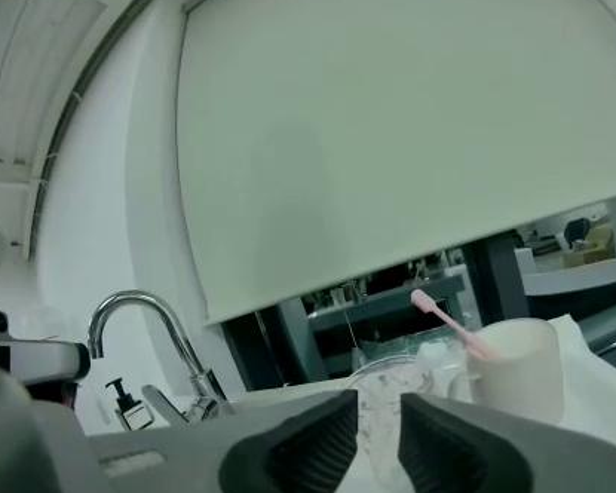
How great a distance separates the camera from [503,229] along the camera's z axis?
33.3 centimetres

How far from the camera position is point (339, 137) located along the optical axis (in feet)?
1.640

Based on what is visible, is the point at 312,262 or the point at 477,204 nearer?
the point at 477,204

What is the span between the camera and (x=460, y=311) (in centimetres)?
83.2

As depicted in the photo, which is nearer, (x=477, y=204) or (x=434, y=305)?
(x=434, y=305)

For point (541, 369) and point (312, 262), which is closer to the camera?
point (541, 369)

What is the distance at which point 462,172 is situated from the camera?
37.8 centimetres

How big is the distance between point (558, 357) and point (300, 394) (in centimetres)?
33.0

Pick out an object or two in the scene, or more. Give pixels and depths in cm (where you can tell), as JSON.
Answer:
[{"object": "cream cup", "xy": [520, 369], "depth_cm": 10.8}, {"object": "pink toothbrush", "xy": [447, 321]}]

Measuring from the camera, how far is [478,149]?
0.364 meters

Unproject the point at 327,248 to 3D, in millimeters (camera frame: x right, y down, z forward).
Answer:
(41, 4, 496)

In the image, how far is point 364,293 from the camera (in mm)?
1123

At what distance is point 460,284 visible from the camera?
2.760ft

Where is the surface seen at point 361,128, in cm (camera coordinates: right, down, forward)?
(10.7, -26.7, 47.8)

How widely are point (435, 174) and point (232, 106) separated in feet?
2.027

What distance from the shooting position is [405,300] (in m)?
0.949

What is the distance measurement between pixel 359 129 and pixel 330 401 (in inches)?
20.59

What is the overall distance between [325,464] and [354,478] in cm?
16.4
